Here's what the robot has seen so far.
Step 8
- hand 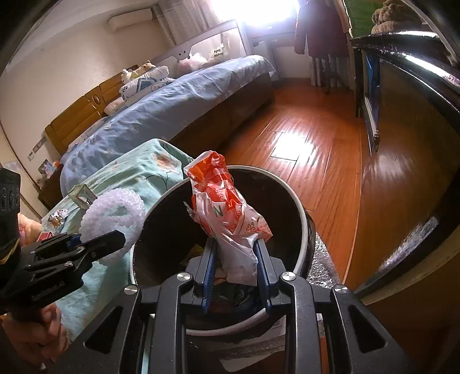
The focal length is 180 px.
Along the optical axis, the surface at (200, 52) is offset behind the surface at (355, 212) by 98.2cm.
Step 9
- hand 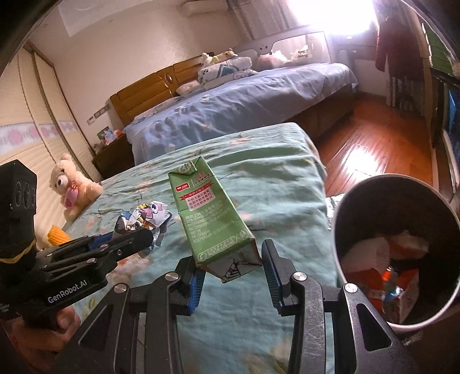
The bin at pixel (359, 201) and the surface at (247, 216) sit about 15.3cm from each other.
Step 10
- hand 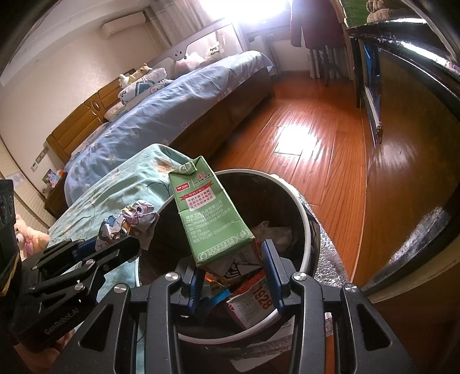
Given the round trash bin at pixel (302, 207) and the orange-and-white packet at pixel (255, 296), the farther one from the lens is the orange-and-white packet.
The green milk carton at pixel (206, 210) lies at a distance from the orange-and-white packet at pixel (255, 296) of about 14.3cm.
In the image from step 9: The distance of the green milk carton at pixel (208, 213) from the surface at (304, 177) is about 14.9cm.
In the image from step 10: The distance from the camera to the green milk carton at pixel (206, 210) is 10.5cm.
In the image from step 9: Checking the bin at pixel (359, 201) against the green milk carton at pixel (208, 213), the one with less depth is the green milk carton.
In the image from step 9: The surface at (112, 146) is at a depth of 176.5cm.
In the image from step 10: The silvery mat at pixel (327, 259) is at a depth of 34.0cm.
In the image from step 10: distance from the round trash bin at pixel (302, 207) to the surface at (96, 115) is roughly 280.9cm
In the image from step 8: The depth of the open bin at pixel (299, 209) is 15.8cm.
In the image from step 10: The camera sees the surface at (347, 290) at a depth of 6.2cm.
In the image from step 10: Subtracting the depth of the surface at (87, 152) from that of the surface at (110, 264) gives -46.0cm.
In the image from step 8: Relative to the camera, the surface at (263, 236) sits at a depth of 12.0cm.
